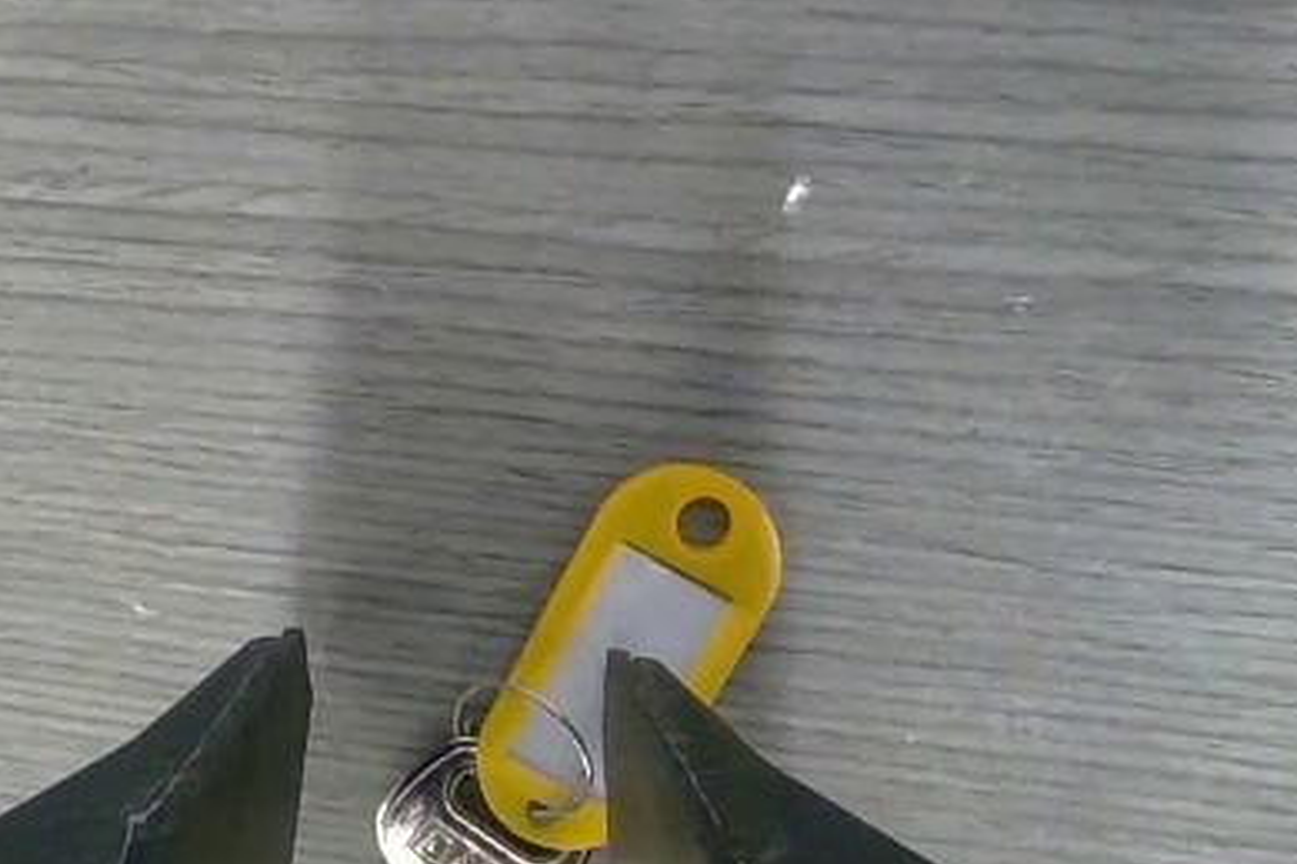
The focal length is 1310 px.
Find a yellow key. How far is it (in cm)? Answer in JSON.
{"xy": [678, 565], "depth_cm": 14.5}
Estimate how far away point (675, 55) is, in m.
0.140
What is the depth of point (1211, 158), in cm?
13.3
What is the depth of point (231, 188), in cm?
15.1
